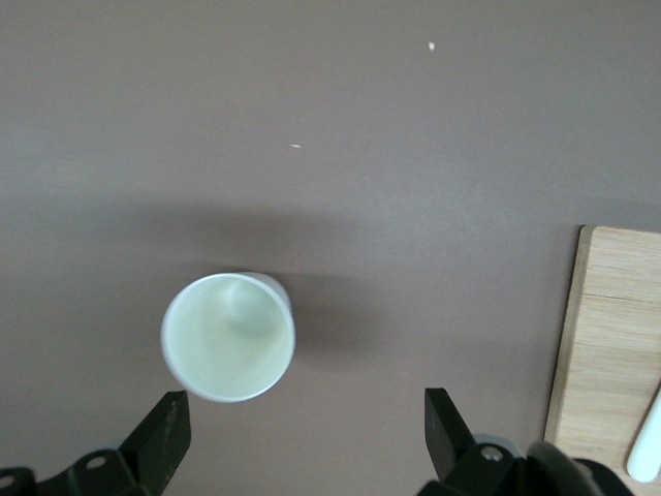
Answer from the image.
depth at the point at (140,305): 310 millimetres
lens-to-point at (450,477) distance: 93 millimetres
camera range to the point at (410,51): 300 millimetres
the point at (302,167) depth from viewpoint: 305 millimetres
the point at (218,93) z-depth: 300 millimetres
